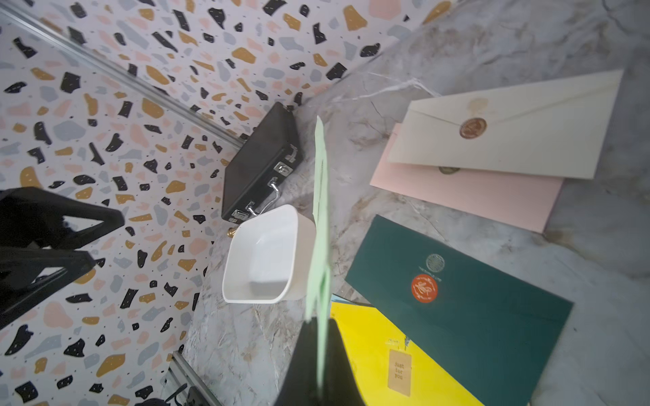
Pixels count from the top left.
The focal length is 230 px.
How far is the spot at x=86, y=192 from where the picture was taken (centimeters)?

63.6 centimeters

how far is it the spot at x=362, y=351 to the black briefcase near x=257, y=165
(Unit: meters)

0.449 meters

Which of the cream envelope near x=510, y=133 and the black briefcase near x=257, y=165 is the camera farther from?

the black briefcase

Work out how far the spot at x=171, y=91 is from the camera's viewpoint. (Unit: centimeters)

75.0 centimeters

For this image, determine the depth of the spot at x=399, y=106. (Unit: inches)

15.7 inches

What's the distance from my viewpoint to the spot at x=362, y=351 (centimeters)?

29.2 centimeters

